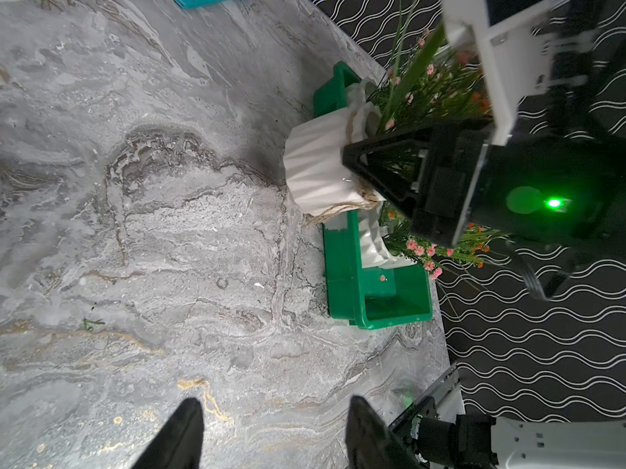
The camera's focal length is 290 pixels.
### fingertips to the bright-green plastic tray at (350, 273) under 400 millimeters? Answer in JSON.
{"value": true}

